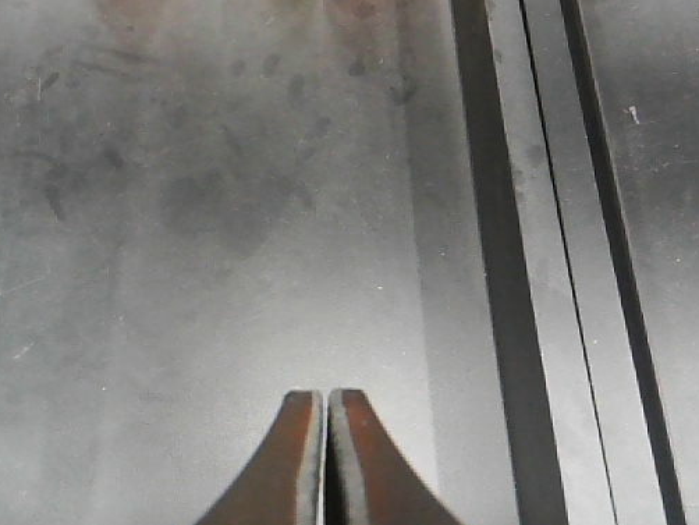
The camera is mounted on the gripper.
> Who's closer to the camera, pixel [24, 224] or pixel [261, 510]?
Pixel [261, 510] is the nearer one.
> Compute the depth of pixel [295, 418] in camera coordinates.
Estimated at 10.4cm.
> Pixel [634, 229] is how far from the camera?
Maybe 49.4cm.
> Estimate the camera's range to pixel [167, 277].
It's roughly 45.5cm from the lens.
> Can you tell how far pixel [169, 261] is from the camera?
Approximately 45.9cm.
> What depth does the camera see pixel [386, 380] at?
Roughly 44.2cm from the viewpoint.
